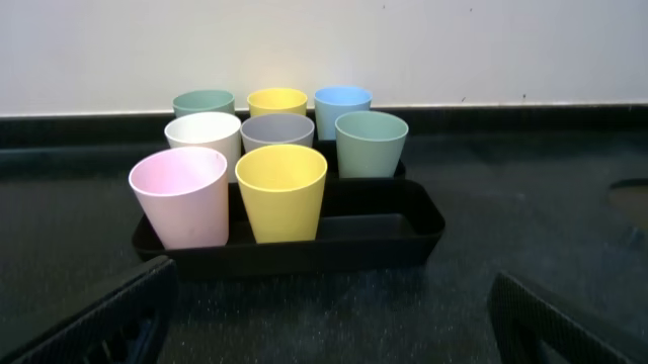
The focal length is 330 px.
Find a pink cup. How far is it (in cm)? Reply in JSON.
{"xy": [178, 177], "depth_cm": 29.0}
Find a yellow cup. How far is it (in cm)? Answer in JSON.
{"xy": [281, 168], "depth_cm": 29.5}
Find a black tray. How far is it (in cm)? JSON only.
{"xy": [381, 220], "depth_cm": 34.7}
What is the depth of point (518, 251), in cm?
31.2
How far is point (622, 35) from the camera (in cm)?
47.8
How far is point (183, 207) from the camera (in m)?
0.241
